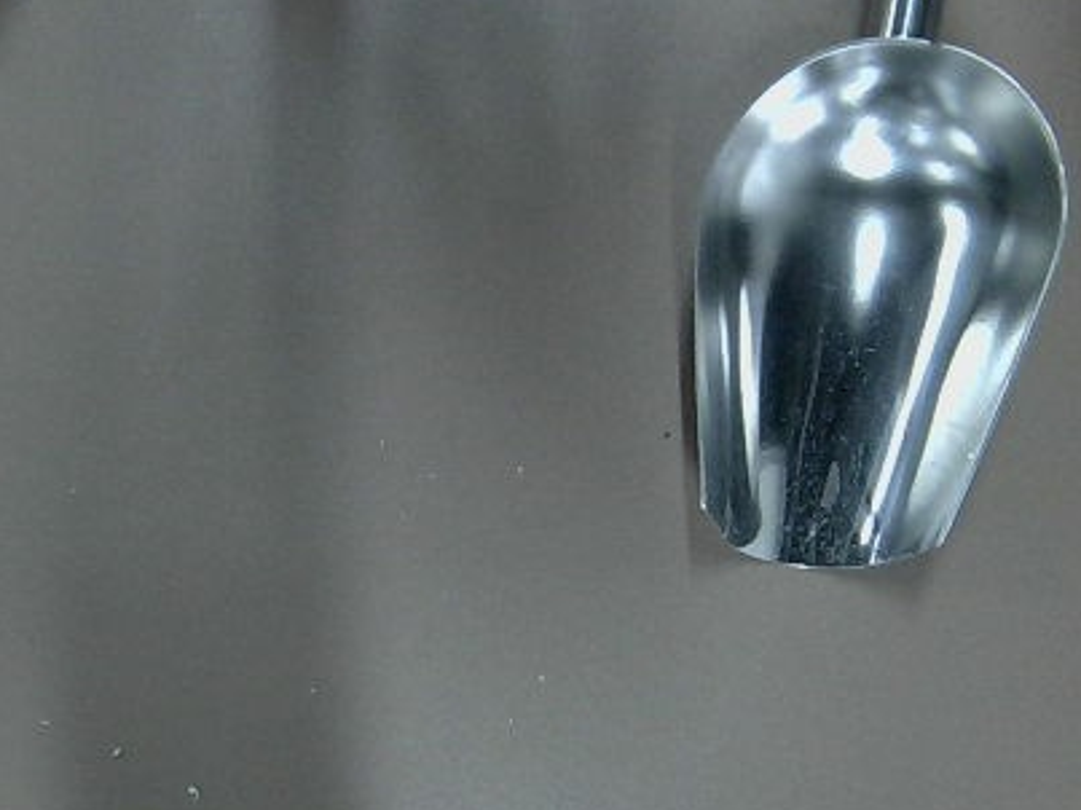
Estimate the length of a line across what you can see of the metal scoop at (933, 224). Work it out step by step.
True size ≈ 9.3 cm
Edges: (725, 148), (1052, 268)
Size in the image = √((1052 − 725)² + (268 − 148)²) = 348 px
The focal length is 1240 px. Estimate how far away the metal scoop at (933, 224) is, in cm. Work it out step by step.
Distance = focal length × true size / size in the image = 1240 × 9.3 / 348 = 33.1 cm
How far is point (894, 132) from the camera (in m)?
0.338
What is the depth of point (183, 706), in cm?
38.4
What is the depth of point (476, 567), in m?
0.379
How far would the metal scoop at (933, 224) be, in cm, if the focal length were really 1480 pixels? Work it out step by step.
Distance = focal length × true size / size in the image = 1480 × 9.3 / 348 = 39.6 cm
